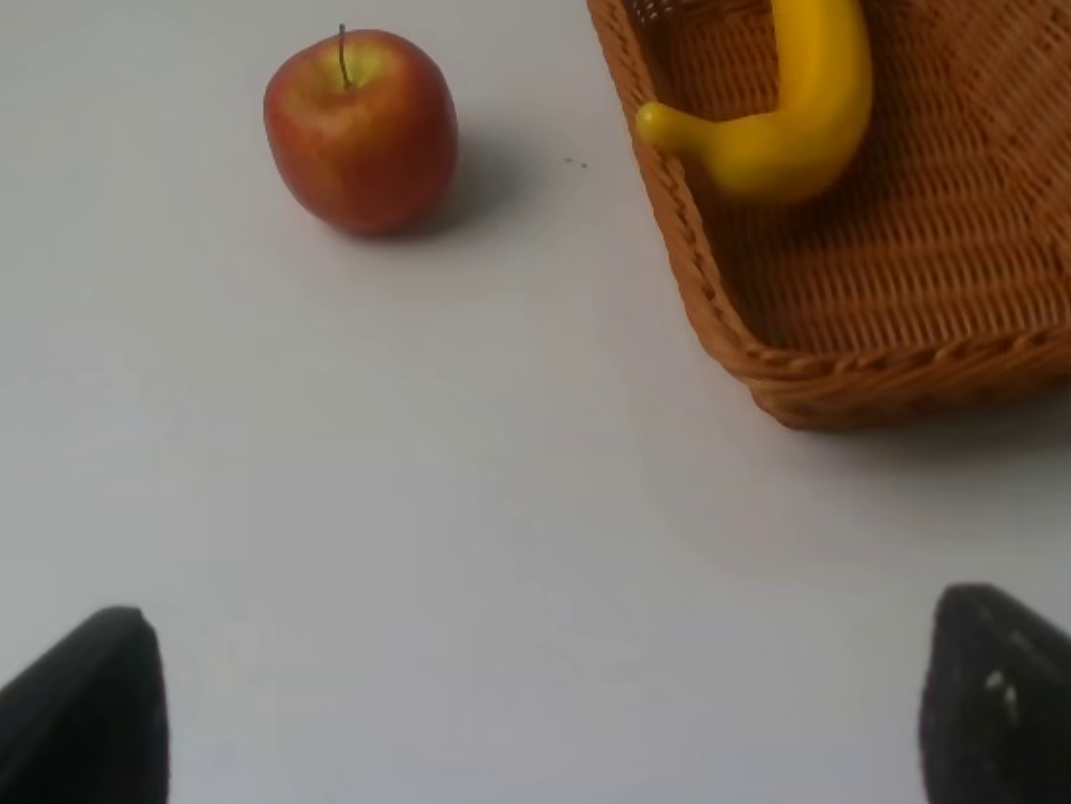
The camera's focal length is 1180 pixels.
[request] Would the red apple go between two walls 50 millimetres apart? Write 1 for yes and 0 for no.
[reply] 0
[request] Range to the yellow banana?
[reply] Approximately 499 millimetres.
[request] Looking at this photo, is the woven brown basket or the red apple farther from where the picture was taken?
[reply] The red apple, I'd say.
